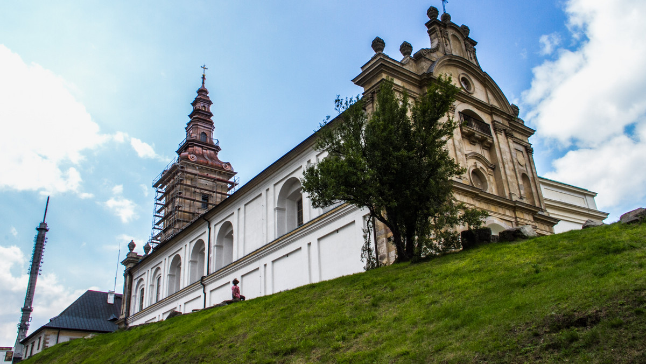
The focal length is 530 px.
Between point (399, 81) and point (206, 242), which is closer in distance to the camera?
point (399, 81)

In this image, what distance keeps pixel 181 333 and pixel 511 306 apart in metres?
11.0

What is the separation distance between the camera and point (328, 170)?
54.7 feet

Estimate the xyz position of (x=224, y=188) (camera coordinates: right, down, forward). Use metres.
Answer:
(-10.32, 0.71, 55.97)

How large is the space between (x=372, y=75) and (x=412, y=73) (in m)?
2.07

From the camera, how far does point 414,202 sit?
54.0 feet

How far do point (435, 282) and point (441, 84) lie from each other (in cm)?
749

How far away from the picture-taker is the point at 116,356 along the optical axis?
1783cm

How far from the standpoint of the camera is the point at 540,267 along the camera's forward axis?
11.1 metres

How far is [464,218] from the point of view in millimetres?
16953

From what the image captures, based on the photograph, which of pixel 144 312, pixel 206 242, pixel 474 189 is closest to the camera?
pixel 474 189

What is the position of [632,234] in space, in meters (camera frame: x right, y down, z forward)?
(6.91, 1.17, 11.90)

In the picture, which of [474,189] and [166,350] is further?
[474,189]

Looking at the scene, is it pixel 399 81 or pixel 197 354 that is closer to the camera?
pixel 197 354

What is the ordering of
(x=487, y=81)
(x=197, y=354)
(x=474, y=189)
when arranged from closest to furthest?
(x=197, y=354) < (x=474, y=189) < (x=487, y=81)

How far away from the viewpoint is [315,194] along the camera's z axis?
58.0ft

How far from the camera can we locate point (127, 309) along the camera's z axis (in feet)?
161

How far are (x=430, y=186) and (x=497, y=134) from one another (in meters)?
12.9

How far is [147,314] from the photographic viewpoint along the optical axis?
145ft

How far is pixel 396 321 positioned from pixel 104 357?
12.4 meters

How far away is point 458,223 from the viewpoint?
16.8 meters

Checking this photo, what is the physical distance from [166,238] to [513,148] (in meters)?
34.2

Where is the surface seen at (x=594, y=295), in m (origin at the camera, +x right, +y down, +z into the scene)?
(4.28, 1.79, 8.41)
